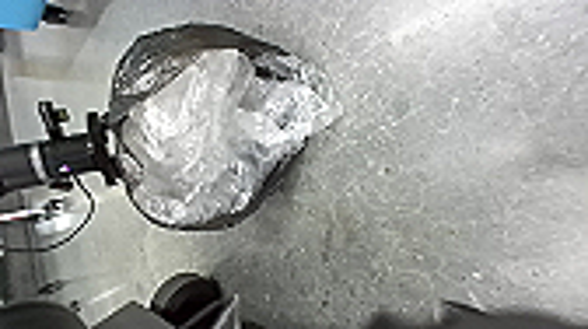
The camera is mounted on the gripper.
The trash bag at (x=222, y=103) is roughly 24.4 cm across.
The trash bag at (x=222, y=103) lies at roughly 35.2 cm from the camera.
